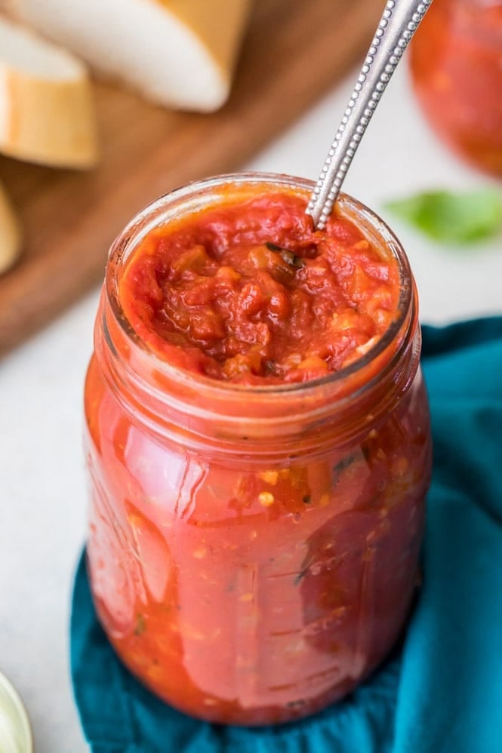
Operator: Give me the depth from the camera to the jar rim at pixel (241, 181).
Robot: 36.1 centimeters
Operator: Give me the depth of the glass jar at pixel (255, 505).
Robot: 32.3 centimeters
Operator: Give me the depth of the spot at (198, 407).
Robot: 31.5 centimeters
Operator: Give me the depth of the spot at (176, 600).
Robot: 35.1 centimeters
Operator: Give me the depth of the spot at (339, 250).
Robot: 34.6 centimeters
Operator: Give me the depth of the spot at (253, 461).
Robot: 31.9 centimeters
